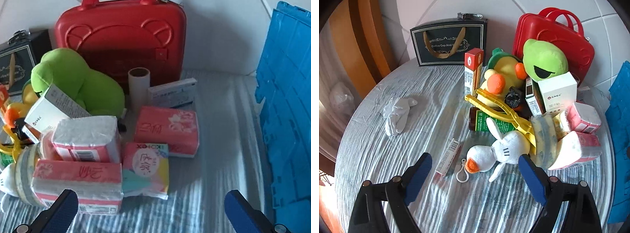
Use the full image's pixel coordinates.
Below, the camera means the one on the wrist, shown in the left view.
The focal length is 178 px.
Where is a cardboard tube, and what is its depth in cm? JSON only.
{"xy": [139, 84], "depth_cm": 34.9}
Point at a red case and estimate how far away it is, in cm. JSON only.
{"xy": [123, 38], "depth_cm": 31.7}
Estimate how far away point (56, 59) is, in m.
0.243
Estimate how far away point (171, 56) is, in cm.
35.8
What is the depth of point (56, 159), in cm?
22.0
